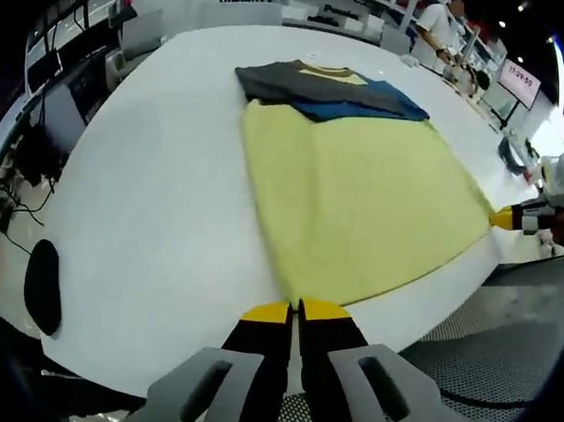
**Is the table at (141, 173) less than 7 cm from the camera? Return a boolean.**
false

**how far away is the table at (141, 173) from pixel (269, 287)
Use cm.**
16.9

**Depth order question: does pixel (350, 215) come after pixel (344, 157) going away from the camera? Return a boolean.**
false

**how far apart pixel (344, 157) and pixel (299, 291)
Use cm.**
14.6

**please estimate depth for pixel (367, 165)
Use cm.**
20.5

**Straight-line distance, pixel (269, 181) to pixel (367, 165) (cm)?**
11.3

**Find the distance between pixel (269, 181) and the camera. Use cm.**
17.8

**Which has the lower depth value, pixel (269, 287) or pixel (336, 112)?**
pixel (269, 287)

